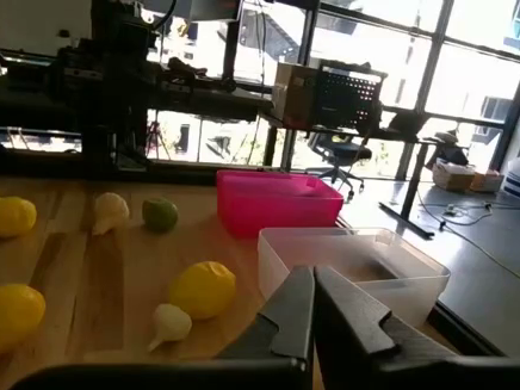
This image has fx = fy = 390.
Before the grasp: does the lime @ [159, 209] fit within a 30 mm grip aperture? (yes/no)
No
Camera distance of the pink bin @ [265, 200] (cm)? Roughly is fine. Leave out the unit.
55
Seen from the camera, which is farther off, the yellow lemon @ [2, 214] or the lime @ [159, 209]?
lime
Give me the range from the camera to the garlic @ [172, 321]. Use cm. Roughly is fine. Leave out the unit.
33
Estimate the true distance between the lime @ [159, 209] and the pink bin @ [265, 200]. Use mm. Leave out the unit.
147
